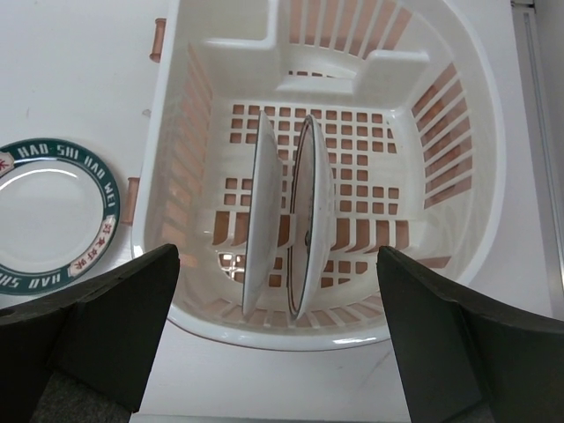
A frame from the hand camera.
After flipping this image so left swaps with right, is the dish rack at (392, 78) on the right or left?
Left
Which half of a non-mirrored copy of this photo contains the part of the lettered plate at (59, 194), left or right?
Left
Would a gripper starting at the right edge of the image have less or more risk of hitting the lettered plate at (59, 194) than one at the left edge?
Less
